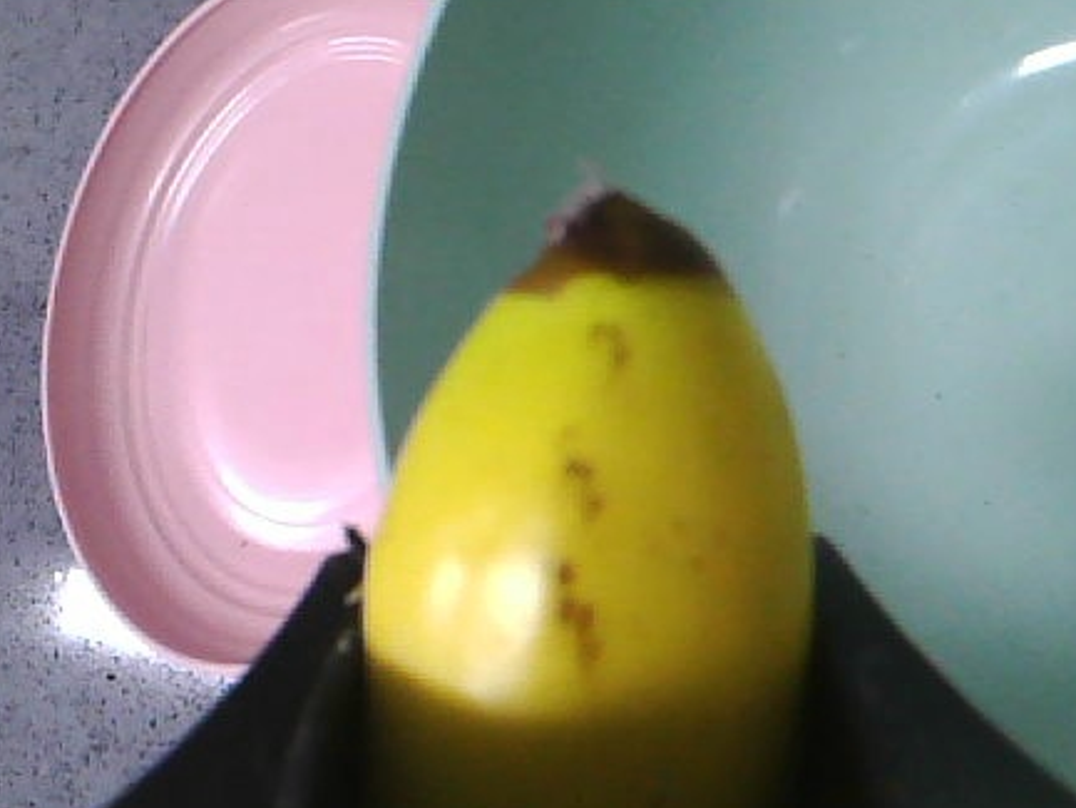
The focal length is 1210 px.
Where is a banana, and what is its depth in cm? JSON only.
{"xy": [590, 587], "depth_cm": 8.5}
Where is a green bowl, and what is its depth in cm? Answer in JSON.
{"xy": [943, 16], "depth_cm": 23.6}
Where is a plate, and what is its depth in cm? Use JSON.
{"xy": [214, 456], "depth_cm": 37.6}
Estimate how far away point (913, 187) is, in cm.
24.5
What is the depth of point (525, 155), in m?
0.231
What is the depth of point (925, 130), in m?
0.243
